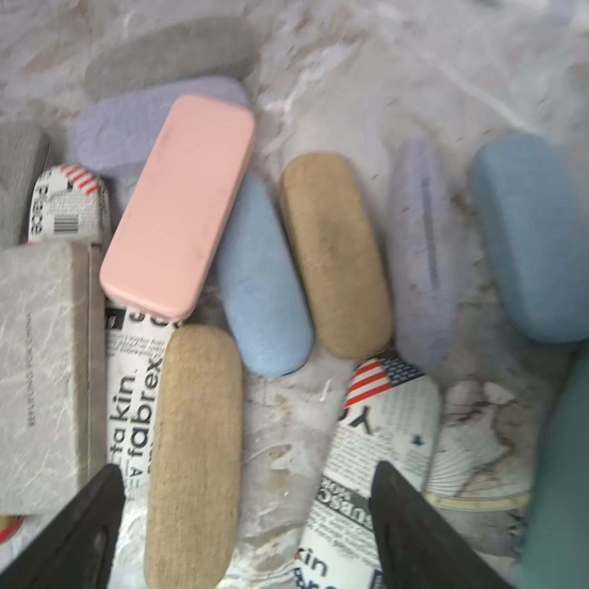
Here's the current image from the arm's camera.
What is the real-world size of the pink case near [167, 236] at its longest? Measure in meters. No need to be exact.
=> 0.16 meters
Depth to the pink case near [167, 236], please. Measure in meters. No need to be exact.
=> 0.23 meters
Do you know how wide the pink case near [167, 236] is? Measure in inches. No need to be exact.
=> 3 inches
